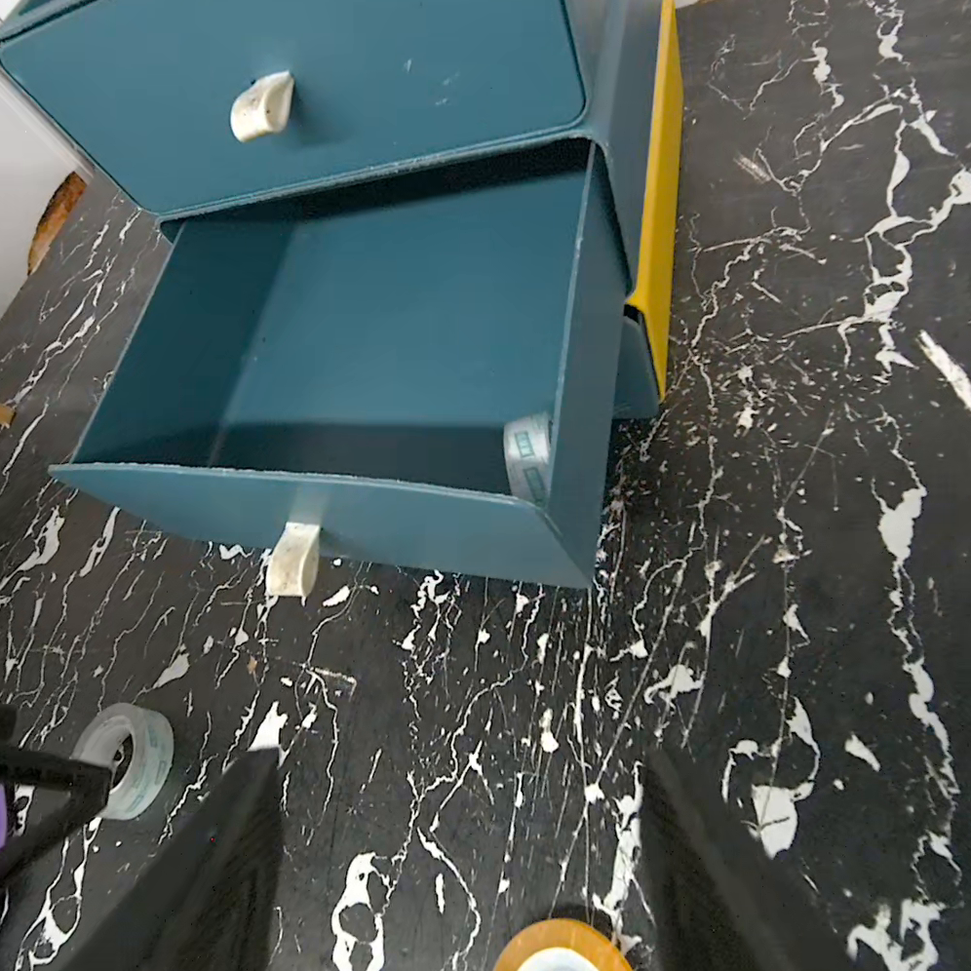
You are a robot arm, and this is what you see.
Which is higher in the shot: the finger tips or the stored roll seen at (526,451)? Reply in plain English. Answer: The stored roll seen at (526,451) is higher in the shot.
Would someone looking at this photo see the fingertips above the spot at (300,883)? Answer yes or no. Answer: Yes.
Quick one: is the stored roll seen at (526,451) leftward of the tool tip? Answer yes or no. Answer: No.
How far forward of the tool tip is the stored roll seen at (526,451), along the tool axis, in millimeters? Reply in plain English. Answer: The approach depth from the fingertips to the stored roll seen at (526,451) is about 100 millimeters.
